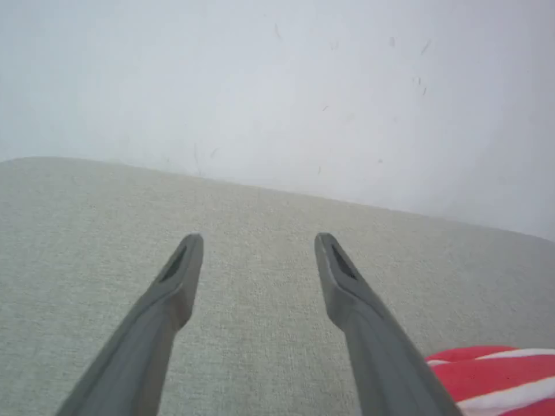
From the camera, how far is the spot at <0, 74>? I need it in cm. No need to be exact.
47
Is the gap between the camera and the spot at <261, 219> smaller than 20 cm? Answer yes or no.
no
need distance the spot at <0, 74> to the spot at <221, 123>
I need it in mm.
404
